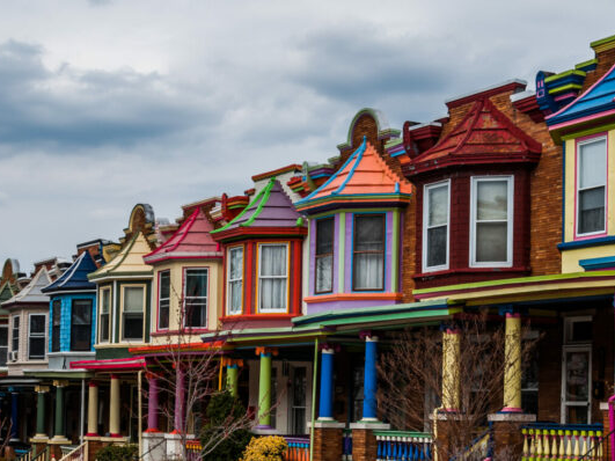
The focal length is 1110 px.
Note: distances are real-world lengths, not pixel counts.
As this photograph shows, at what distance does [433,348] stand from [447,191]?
13.5ft

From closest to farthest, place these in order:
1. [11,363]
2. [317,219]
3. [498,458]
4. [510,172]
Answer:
[498,458]
[510,172]
[317,219]
[11,363]

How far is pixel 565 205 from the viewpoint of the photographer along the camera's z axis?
70.6 ft

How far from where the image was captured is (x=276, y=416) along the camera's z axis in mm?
31536

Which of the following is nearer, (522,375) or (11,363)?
(522,375)

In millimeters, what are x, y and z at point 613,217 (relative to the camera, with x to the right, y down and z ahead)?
(5573, -243, 20271)

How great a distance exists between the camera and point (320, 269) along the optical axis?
27.7 m

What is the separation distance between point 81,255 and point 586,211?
25.0m

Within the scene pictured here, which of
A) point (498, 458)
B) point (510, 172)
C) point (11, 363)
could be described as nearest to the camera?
point (498, 458)

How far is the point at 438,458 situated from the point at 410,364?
1775 millimetres

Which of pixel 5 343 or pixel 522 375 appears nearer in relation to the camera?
pixel 522 375

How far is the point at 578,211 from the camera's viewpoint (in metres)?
21.2

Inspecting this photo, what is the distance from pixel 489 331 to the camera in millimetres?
22296

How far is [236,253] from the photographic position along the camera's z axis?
102ft

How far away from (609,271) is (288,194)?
13.9 meters

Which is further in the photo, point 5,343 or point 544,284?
point 5,343

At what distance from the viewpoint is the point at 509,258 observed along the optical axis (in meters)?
22.6

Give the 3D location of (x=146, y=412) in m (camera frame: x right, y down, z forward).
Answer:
(-5.51, 6.24, 38.15)

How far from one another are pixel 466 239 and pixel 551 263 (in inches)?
73.7

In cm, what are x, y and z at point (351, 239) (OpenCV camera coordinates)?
(106, 21, 2675)

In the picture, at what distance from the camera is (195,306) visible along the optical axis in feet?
109

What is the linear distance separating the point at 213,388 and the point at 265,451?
709cm

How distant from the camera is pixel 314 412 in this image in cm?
2514
